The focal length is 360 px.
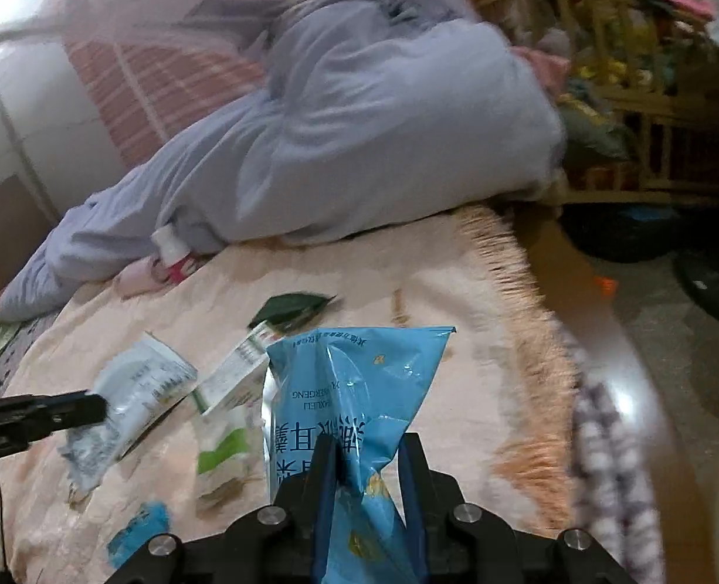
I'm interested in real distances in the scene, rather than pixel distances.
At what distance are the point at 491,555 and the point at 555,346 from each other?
0.20 metres

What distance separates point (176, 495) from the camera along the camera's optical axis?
241 millimetres

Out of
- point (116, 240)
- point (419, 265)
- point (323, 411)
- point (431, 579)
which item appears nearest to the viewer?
point (431, 579)

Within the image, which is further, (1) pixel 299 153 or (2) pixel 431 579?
(1) pixel 299 153

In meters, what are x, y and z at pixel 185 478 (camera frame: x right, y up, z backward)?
(-0.152, -0.155, -0.255)

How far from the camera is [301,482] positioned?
8.4cm

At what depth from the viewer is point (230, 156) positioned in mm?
421

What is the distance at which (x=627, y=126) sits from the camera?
69.3cm

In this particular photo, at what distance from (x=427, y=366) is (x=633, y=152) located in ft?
3.42

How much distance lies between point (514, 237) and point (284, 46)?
397 mm

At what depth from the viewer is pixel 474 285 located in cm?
29.4

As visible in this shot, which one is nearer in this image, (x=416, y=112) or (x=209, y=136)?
(x=416, y=112)

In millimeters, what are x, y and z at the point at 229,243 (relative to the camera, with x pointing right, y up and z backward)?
(-208, 83, -557)

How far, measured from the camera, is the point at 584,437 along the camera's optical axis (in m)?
0.16

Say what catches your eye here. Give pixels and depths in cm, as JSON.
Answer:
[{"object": "white-and-green packet", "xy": [228, 408], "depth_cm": 28.7}, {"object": "blue snack bag", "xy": [357, 390], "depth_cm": 11.1}, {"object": "small blue scrap", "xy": [140, 525], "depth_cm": 19.7}, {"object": "dark green wrapper", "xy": [292, 308], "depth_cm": 34.9}]

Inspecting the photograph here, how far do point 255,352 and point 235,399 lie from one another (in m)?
0.05

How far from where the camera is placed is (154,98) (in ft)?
4.20

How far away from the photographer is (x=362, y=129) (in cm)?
31.7
